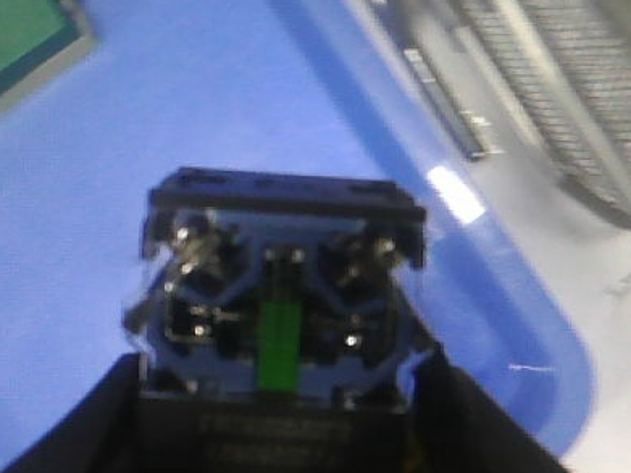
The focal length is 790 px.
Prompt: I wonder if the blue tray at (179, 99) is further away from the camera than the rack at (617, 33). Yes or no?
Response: yes

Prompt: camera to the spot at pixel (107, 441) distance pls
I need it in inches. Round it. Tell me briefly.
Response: From the viewpoint of this photo, the spot at pixel (107, 441) is 4 in away.

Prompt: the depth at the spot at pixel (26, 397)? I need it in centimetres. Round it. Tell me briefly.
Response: The z-distance from the camera to the spot at pixel (26, 397) is 35 cm.

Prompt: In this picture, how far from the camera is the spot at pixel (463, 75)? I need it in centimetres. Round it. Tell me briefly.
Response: From where the picture was taken, the spot at pixel (463, 75) is about 34 cm away.

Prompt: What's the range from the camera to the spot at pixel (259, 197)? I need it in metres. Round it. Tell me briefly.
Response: The camera is separated from the spot at pixel (259, 197) by 0.10 m.

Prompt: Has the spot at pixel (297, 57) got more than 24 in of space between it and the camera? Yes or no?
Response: no

